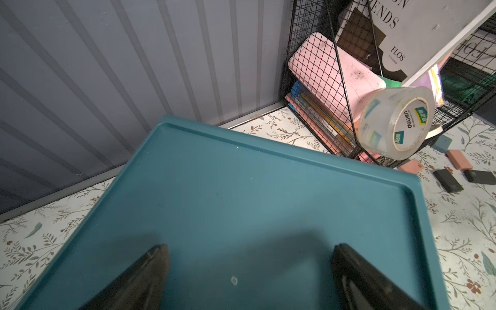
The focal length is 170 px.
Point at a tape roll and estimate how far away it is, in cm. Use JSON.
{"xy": [396, 116], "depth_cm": 25.6}
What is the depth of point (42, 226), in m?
0.328
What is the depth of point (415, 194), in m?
0.109
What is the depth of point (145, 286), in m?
0.077
